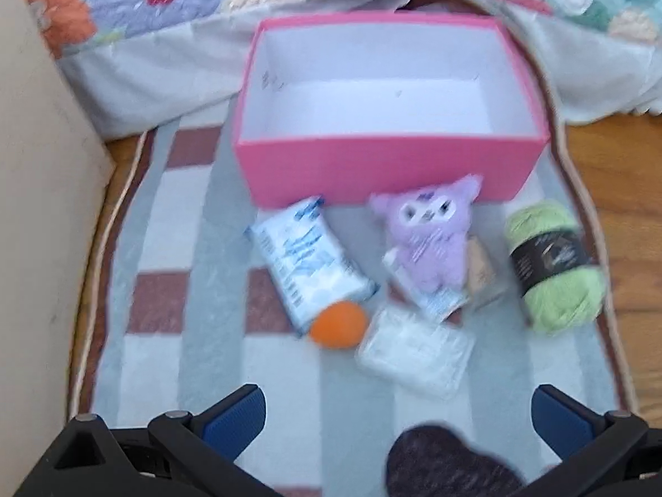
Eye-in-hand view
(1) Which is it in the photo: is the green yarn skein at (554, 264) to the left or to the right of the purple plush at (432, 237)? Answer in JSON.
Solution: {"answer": "right"}
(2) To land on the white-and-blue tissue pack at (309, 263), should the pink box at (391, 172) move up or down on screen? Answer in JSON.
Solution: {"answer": "down"}
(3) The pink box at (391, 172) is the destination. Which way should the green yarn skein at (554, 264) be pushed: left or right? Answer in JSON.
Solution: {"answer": "left"}
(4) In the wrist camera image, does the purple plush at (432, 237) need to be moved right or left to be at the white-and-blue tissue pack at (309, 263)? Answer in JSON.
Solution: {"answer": "left"}
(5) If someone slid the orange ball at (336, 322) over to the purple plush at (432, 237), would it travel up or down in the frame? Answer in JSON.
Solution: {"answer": "up"}
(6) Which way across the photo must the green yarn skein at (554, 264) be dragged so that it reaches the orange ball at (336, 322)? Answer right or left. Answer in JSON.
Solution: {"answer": "left"}
